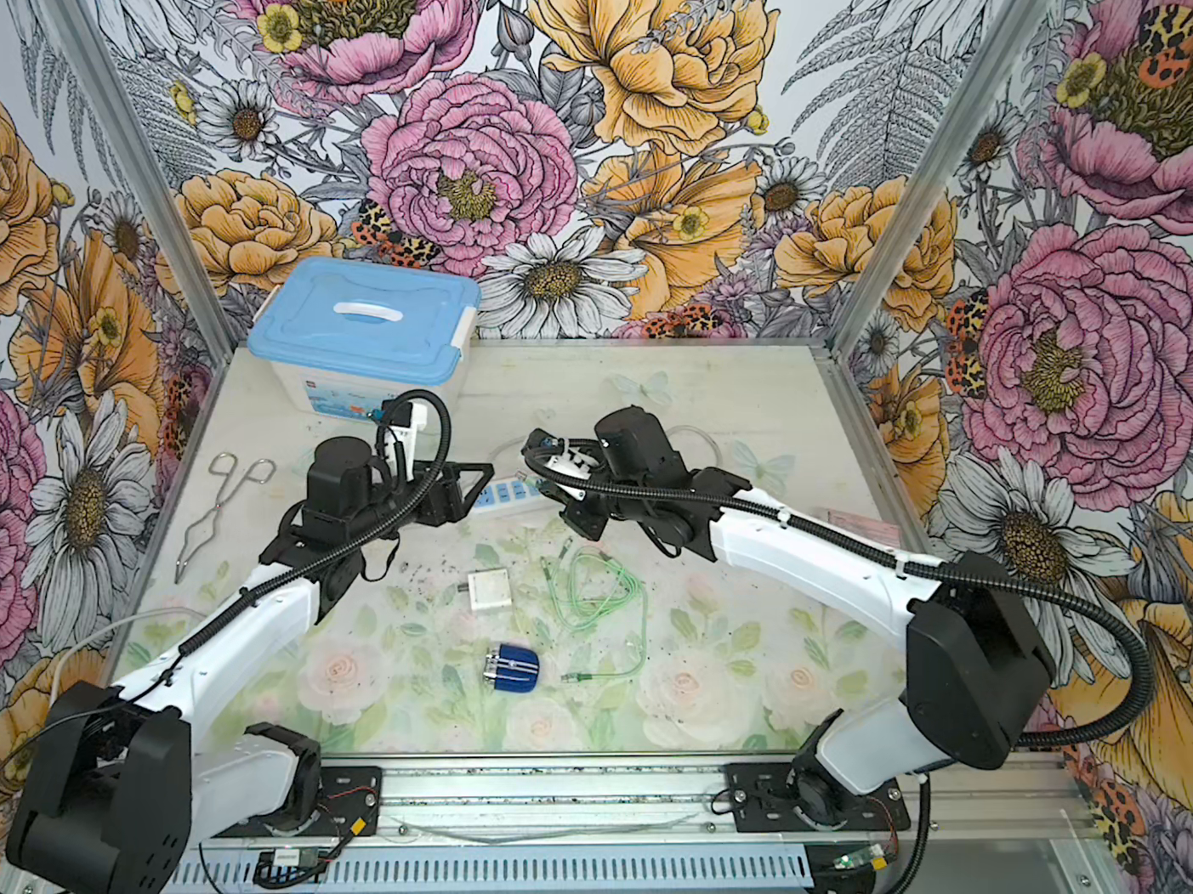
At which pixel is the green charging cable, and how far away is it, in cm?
(587, 586), 92.8 cm
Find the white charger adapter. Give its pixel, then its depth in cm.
(489, 589), 89.1 cm
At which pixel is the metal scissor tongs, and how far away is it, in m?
(224, 463), 1.066 m
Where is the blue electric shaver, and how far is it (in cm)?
(508, 667), 82.2 cm
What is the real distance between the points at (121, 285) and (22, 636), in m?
0.486
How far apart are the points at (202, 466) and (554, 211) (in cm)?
71.6
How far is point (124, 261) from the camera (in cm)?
95.7
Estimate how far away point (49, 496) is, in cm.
79.9
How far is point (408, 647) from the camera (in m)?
0.874
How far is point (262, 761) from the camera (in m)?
0.606
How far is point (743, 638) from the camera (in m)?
0.881
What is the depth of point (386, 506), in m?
0.707
